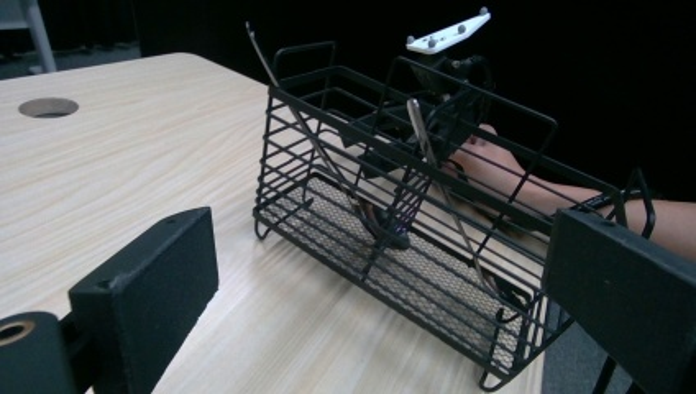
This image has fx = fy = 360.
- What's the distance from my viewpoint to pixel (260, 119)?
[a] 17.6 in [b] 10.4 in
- a
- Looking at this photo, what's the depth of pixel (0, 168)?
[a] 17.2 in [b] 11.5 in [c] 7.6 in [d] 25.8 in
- b
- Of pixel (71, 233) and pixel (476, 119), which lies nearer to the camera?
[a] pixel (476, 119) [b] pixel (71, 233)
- b
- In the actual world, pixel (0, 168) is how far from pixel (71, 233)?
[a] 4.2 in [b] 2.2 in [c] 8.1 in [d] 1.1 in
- a
